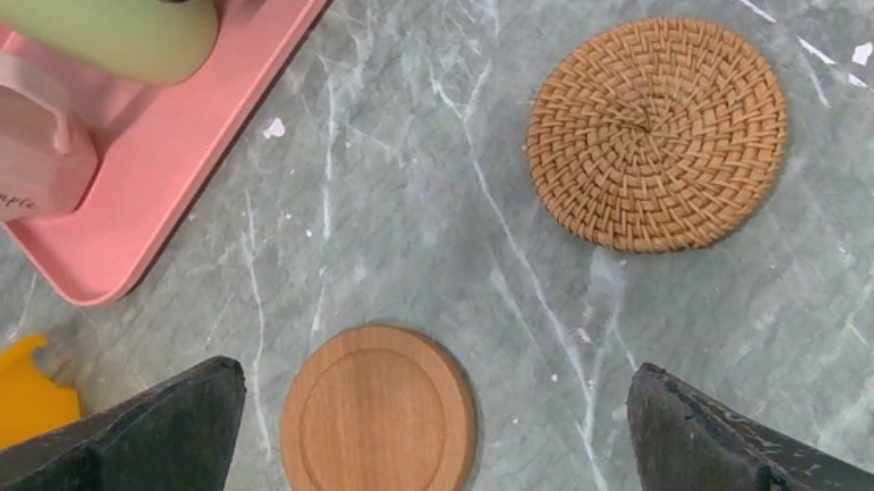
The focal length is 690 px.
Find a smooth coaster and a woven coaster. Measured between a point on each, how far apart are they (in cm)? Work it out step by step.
Smooth coaster: at (379, 406), depth ~ 28.6 cm
Woven coaster: at (659, 116), depth ~ 26.6 cm
Offset across the image ~ 16.1 cm
Depth offset = 28.6 - 26.6 = 2.0 cm
Straight-line distance = sqrt(offset across the image**2 + depth offset**2) = sqrt(16.1**2 + 2.0**2) = 16.2 cm
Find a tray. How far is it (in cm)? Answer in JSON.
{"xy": [165, 129], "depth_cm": 37.1}
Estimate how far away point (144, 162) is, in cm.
37.2
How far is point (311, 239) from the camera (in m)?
0.323
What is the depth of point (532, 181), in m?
0.282
